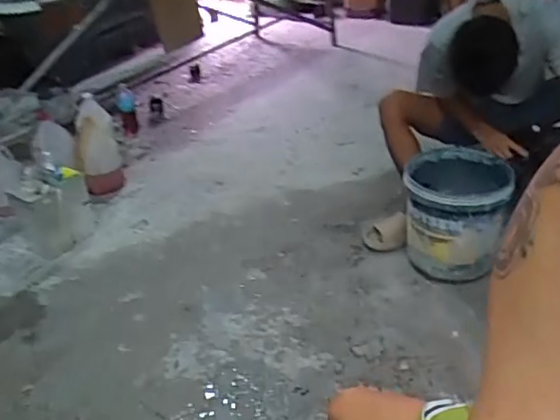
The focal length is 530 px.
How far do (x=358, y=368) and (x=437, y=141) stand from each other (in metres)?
0.97

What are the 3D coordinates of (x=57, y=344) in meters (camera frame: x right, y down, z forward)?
(-0.632, 0.383, 1.535)

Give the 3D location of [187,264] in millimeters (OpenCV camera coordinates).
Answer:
(-319, 189, 1860)

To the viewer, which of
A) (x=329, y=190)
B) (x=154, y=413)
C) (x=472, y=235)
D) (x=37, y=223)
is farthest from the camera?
(x=329, y=190)

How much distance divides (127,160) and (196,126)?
439 millimetres

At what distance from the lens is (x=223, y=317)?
1559 millimetres

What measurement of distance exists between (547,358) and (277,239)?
70.78 inches

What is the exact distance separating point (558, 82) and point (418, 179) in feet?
2.15

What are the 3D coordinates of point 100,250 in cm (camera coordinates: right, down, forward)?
(-64.5, 14.5, 193.4)

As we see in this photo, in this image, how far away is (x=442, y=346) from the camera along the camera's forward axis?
4.534 feet

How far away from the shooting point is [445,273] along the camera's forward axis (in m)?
1.58

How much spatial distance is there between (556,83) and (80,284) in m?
1.74

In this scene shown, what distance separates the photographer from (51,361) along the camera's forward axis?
1.47 metres

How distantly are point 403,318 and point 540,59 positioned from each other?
0.93 m

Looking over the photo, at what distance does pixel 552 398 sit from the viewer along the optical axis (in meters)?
0.20

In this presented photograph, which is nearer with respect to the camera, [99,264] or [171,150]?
[99,264]

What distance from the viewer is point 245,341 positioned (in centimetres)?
147.0

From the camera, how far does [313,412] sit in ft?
4.15

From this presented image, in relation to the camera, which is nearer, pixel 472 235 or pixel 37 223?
pixel 472 235

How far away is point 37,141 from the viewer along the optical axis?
2294mm

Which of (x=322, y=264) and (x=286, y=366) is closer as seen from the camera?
(x=286, y=366)

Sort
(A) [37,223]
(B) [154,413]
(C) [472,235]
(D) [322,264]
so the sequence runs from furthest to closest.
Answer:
(A) [37,223] → (D) [322,264] → (C) [472,235] → (B) [154,413]

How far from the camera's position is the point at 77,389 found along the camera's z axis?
138.4cm
